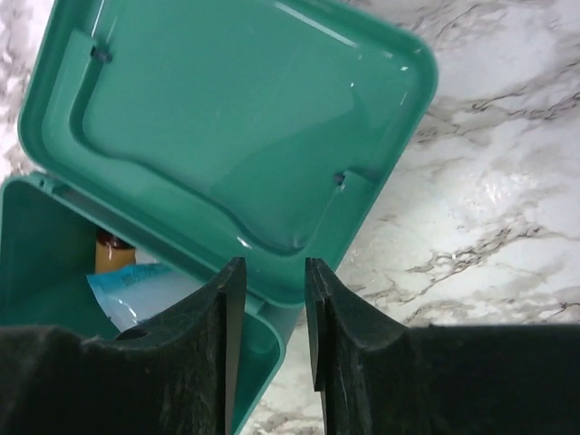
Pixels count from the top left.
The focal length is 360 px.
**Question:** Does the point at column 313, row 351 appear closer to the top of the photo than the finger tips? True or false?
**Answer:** false

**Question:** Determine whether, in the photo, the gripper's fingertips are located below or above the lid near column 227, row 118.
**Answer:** below

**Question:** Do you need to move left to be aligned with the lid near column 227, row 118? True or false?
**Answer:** true

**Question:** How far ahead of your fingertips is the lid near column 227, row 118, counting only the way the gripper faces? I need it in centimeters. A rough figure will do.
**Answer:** 11 centimeters

